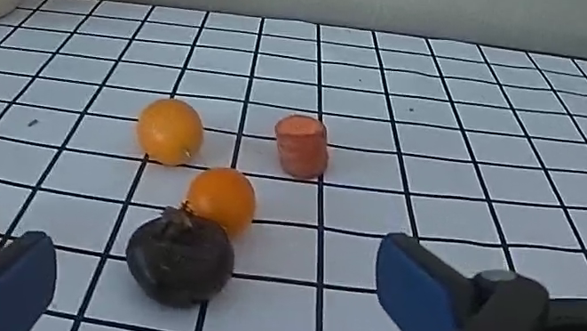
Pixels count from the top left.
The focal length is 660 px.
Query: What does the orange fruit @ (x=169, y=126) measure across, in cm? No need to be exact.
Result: Looks like 3 cm.
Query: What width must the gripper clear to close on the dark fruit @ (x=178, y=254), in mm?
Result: About 40 mm.
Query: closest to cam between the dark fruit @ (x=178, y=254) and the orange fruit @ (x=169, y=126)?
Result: That's the dark fruit.
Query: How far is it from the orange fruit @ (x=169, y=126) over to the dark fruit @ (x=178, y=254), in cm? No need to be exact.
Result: I get 10 cm.
